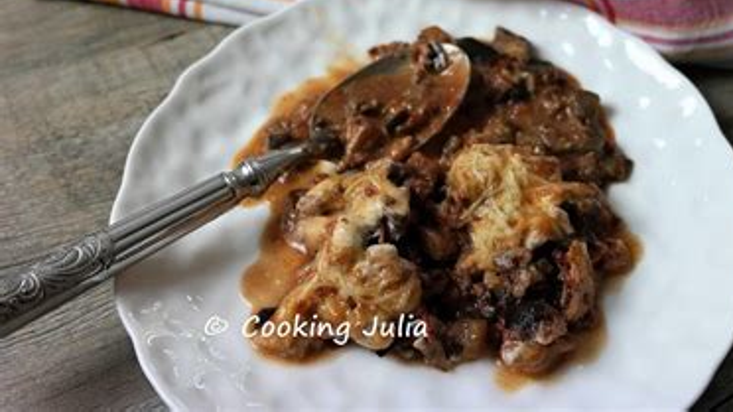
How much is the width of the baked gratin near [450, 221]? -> Something like 15.0 cm.
